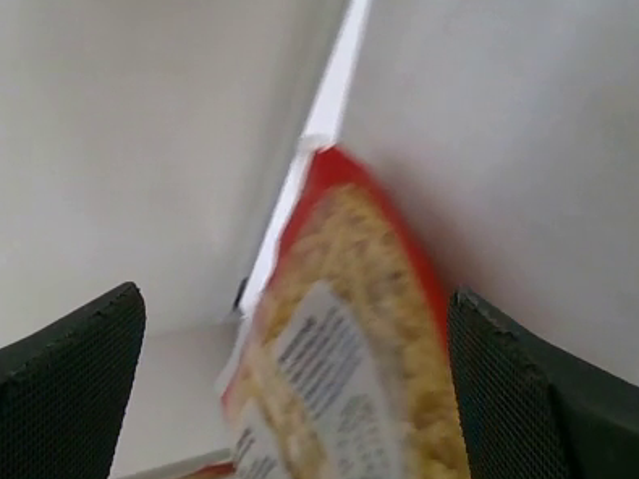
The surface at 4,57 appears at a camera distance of 35.9 cm.
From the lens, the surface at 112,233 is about 50.4 cm away.
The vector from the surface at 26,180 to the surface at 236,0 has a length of 18.7 cm.
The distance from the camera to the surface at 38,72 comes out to 37.5 cm.
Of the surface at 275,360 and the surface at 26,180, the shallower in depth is the surface at 275,360.
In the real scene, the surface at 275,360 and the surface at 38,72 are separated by 23.6 cm, point to point.
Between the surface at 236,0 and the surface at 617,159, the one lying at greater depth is the surface at 236,0.
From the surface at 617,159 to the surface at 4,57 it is 33.2 cm.
